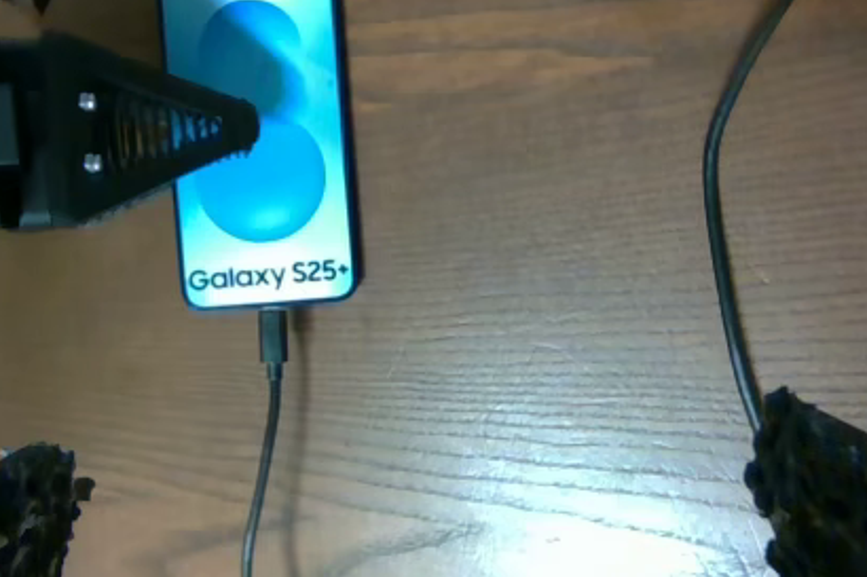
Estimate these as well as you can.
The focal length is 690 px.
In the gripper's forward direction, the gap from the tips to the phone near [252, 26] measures 23.4 cm.
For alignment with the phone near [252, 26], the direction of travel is left.
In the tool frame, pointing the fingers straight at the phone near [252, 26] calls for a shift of 5.9 cm to the left and 2.9 cm up.
